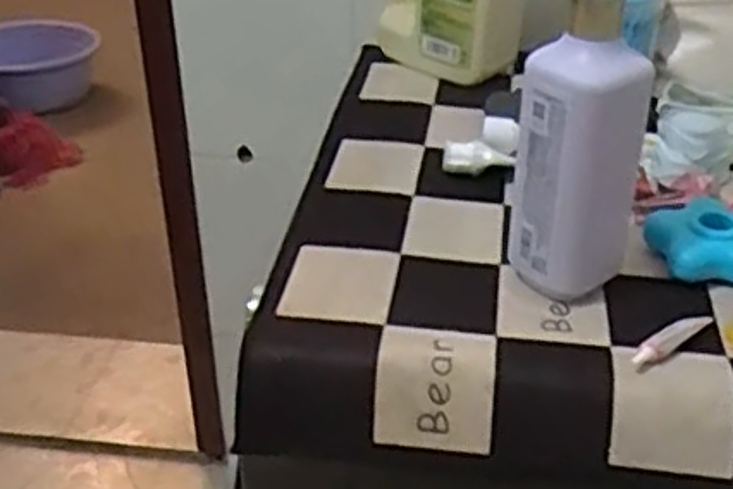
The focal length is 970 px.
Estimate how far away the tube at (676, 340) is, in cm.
67.2
